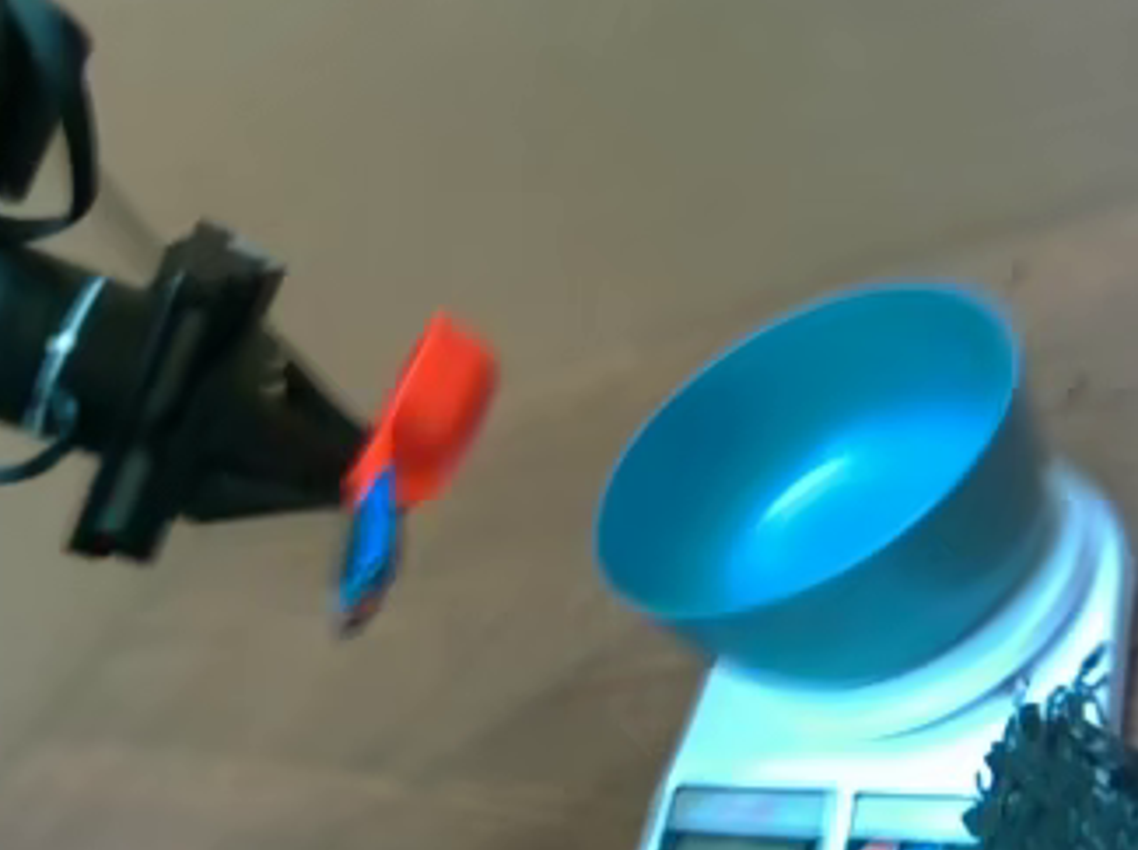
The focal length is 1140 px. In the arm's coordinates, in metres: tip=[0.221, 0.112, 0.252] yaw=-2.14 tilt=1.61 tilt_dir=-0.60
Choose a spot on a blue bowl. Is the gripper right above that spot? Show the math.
Blue bowl: pixel (828, 501)
Spot straight below the gripper: below the image
Error right in the image ≈ 0.029 m
Error up in the image ≈ 0.332 m
Image right, in the arm's axes = (cos(yaw), sin(yaw)) = (cos(-2.14), sin(-2.14)) = (-0.539, -0.842)
Image up, in the arm's axes = (-sin(yaw), cos(yaw)) = (0.842, -0.539)
Move = error right * image right + error up * image up = 0.029 * (-0.539, -0.842) + 0.332 * (0.842, -0.539) = (0.264, -0.203) m
Goal = tip + move = (0.221, 0.112) + (0.264, -0.203) = (0.485, -0.091) m
Length of the move = sqrt(0.264^2 + (-0.203)^2) = 0.333 m
Lined up (within 0.02 m)? 0.333 >= 0.02, so no
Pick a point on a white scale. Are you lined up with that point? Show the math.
White scale: pixel (821, 771)
Spot straight below the gripper: below the image
Error right in the image ≈ -0.021 m
Error up in the image ≈ 0.229 m
Image right, in the arm's axes = (cos(yaw), sin(yaw)) = (cos(-2.14), sin(-2.14)) = (-0.539, -0.842)
Image up, in the arm's axes = (-sin(yaw), cos(yaw)) = (0.842, -0.539)
Move = error right * image right + error up * image up = -0.021 * (-0.539, -0.842) + 0.229 * (0.842, -0.539) = (0.204, -0.106) m
Goal = tip + move = (0.221, 0.112) + (0.204, -0.106) = (0.425, 0.006) m
Length of the move = sqrt(0.204^2 + (-0.106)^2) = 0.230 m
Lined up (within 0.02 m)? 0.230 >= 0.02, so no
